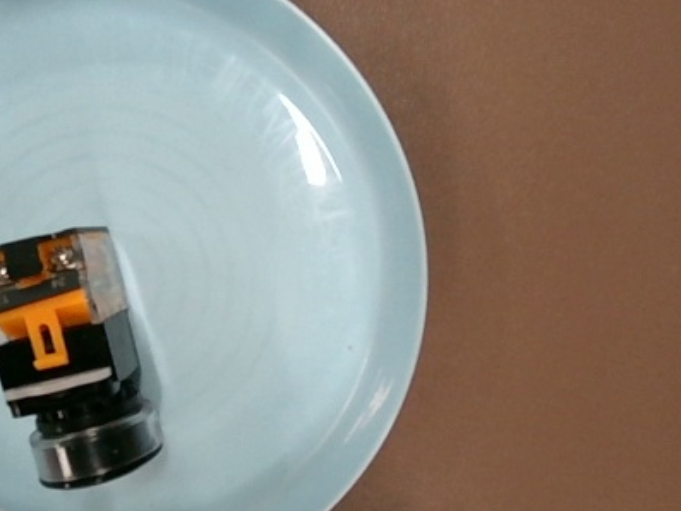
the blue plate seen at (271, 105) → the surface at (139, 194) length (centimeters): 4.7
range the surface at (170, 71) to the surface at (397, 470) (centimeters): 14.0
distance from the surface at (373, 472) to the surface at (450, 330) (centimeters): 5.2
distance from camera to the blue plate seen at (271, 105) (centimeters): 19.7
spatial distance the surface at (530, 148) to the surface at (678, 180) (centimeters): 4.8
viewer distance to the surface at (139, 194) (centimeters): 19.7
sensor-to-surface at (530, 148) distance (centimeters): 20.9
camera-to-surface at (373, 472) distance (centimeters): 20.8
